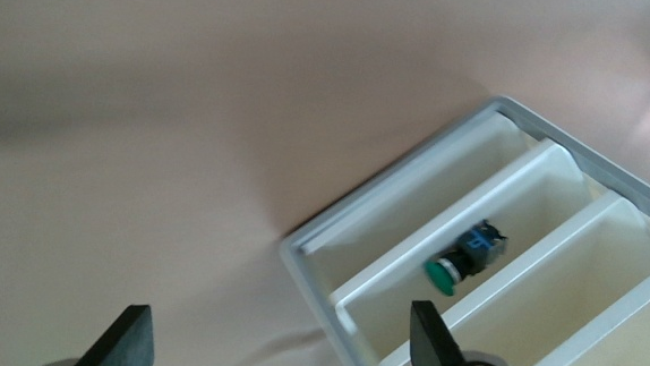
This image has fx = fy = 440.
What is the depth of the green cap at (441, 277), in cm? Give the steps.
Real size ~ 3.4 cm
Opposite edges: (426, 262), (454, 290)
Size in the image = sqrt((454 - 426)**2 + (290 - 262)**2) = 40 px
Distance = focal length * real size / size in the image = 440 * 3.4 / 40 = 37.4 cm
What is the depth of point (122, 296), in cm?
39.8
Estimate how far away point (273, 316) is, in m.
0.533
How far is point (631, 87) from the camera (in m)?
0.605
